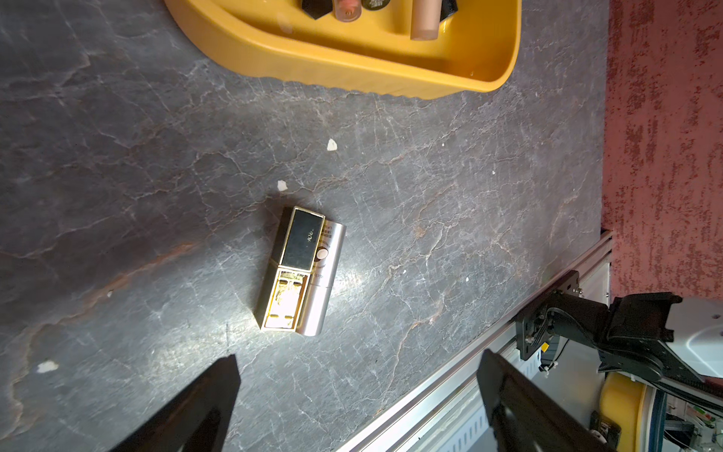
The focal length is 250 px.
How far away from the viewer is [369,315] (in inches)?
8.98

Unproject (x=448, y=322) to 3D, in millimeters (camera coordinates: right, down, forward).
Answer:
(102, 105, 289)

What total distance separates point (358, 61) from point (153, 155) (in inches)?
4.72

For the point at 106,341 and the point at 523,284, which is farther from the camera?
the point at 523,284

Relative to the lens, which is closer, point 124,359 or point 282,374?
point 124,359

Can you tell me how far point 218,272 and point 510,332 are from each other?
388 millimetres

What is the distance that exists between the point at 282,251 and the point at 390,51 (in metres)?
0.18

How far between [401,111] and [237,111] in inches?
5.37

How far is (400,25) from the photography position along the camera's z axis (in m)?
0.21

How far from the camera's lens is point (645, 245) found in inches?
21.14

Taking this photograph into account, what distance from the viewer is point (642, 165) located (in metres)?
0.52

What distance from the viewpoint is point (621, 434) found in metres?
0.56

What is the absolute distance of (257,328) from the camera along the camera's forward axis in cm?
17.7

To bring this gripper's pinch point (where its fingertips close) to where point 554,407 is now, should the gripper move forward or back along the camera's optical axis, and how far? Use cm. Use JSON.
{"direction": "back", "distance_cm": 2.9}

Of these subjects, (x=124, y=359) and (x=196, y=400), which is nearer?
(x=196, y=400)

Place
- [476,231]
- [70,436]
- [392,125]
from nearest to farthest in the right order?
[70,436] → [392,125] → [476,231]

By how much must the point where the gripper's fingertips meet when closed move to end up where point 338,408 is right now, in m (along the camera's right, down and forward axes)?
(-0.017, 0.098, 0.123)

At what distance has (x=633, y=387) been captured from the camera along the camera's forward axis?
0.57m

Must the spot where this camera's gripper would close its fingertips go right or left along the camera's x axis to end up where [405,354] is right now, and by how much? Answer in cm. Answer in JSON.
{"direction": "right", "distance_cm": 4.7}

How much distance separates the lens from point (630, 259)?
1.847 ft

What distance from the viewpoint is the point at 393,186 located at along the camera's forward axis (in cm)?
23.0

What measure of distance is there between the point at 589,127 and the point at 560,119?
4.96 inches

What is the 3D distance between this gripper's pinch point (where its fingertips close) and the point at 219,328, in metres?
0.11

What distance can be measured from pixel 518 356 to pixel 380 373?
265 mm

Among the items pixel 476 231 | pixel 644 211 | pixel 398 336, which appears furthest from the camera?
pixel 644 211

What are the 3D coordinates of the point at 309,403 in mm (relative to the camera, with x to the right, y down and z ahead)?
(-39, 134, 203)

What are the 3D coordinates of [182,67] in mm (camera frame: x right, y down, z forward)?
(-99, -82, 142)
